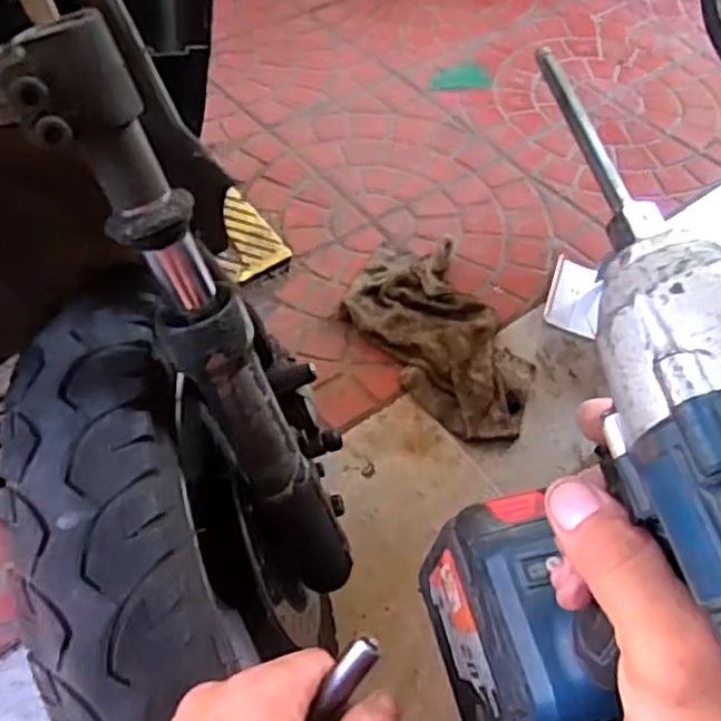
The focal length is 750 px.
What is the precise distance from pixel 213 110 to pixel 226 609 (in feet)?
2.87

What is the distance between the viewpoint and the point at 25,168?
461mm

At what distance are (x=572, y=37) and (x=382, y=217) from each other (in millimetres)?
612

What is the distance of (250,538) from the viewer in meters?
0.45

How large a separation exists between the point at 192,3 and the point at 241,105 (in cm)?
72.7

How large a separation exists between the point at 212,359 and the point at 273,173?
2.484 ft

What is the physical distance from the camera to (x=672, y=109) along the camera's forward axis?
4.069 feet

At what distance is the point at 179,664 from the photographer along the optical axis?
347 millimetres

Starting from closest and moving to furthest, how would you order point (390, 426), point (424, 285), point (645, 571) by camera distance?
point (645, 571) < point (390, 426) < point (424, 285)

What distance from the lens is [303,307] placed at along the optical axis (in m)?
0.94

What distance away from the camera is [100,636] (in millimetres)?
339

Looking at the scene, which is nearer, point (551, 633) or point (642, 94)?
point (551, 633)

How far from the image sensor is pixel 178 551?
37.0cm

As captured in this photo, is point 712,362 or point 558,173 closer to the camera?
point 712,362

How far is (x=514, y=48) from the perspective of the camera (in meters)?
1.26

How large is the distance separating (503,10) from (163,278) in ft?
3.93

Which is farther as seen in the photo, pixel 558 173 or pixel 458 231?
pixel 558 173

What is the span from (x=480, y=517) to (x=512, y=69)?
40.76 inches

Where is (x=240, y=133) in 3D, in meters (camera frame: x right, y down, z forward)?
(-0.180, -0.342, 1.158)

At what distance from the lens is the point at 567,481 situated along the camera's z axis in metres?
0.25

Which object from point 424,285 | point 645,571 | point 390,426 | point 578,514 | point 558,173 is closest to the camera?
point 645,571

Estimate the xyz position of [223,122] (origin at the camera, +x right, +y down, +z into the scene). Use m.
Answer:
(-0.207, -0.362, 1.168)

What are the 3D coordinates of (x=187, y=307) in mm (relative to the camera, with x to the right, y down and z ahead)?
(-87, -27, 386)
